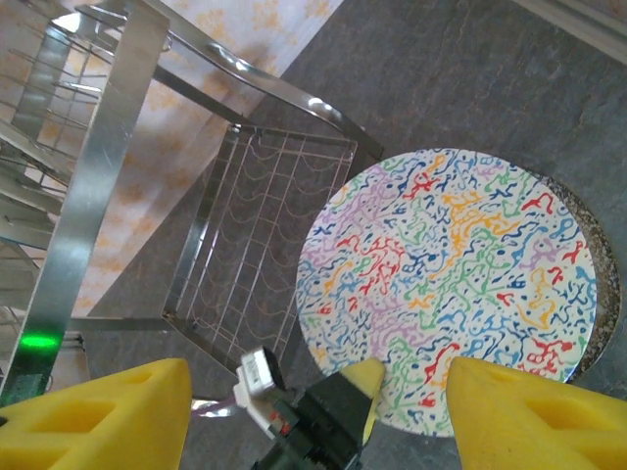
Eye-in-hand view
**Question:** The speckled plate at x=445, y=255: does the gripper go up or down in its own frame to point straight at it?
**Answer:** down

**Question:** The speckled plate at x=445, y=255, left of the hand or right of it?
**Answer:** right

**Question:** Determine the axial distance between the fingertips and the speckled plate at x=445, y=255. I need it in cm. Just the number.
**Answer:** 22.6

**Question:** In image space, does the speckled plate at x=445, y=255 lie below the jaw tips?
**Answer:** no

